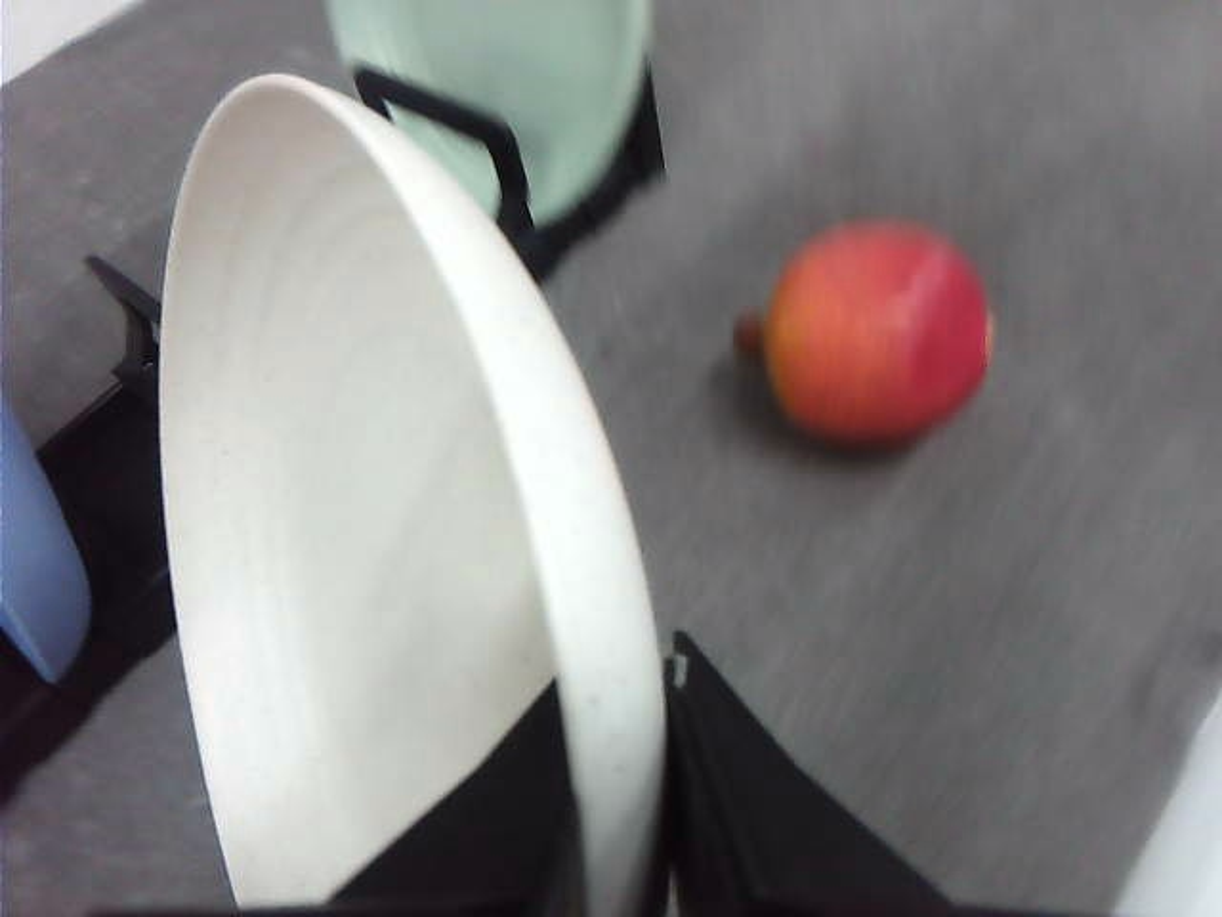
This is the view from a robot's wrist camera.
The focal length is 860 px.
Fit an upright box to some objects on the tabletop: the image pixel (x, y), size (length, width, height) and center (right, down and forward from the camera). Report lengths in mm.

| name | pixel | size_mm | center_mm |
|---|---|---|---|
| red pomegranate | [877, 333] | [85, 61, 70] | [91, -36, 317] |

